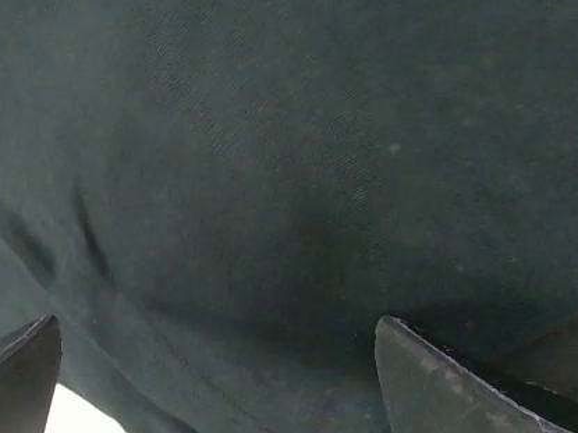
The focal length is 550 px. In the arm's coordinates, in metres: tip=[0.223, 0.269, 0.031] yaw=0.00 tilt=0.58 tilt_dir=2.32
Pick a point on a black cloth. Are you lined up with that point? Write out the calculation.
Black cloth: at (219, 144)
Where the gripper would land: (244, 298)
Offset right in the picture ≈ -0.008 m
Offset up in the picture ≈ 0.046 m
Picture right, in the arm's axes = (cos(yaw), sin(yaw)) = (cos(0.00), sin(0.00)) = (1.000, 0.000)
Picture up, in the arm's axes = (-sin(yaw), cos(yaw)) = (0.000, 1.000)
Move = offset right × picture right + offset up × picture up = -0.008 × (1.000, 0.000) + 0.046 × (0.000, 1.000) = (-0.008, 0.046) m
New position = tip + move = (0.223, 0.269) + (-0.008, 0.046) = (0.215, 0.315) m
Length of the move = √((-0.008)² + 0.046²) = 0.047 m
Lined up (within 0.02 m)? 0.047 ≥ 0.02, so no
